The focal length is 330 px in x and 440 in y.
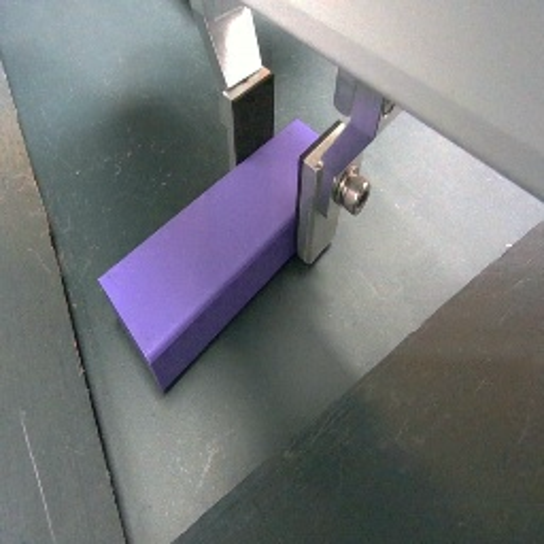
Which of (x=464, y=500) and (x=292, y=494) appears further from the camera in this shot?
(x=292, y=494)

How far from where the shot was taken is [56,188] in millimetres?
156

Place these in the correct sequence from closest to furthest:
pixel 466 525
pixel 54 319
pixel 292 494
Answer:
pixel 466 525 < pixel 292 494 < pixel 54 319

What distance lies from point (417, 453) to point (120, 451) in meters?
0.089

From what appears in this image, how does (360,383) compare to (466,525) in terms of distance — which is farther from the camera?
(360,383)

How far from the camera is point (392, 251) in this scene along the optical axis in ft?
0.486

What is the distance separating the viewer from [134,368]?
0.392 feet

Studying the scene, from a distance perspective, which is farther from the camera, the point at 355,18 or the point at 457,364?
the point at 457,364

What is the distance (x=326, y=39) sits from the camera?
0.244 ft

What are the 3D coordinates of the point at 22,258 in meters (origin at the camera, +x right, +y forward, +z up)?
(-0.085, 0.115, 0.004)

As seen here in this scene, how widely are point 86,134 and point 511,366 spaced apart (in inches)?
7.67

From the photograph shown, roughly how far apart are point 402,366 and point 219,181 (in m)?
0.095

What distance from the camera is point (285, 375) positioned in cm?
12.1

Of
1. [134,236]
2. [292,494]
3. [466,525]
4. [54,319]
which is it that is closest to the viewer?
[466,525]

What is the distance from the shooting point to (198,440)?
0.110 metres

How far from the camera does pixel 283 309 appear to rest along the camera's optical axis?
133mm

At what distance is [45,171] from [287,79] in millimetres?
138

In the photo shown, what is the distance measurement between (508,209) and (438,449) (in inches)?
5.13

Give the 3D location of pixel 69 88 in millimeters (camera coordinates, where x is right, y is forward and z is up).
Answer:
(-113, 189, 79)

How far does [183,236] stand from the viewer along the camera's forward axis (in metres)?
0.135

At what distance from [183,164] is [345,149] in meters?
0.085

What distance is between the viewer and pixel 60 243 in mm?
142

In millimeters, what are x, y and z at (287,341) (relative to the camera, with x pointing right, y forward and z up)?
(8, 127, -20)
